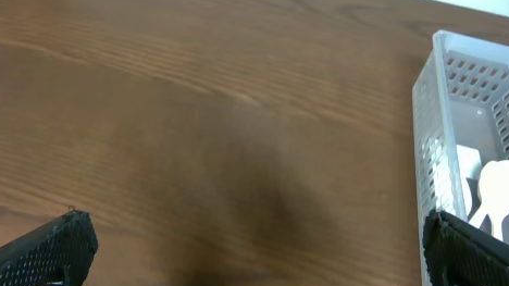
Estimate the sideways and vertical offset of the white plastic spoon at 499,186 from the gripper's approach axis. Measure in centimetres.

Right by 25.2 centimetres, down by 16.0 centimetres.

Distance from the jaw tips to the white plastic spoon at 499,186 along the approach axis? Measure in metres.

0.217 metres.

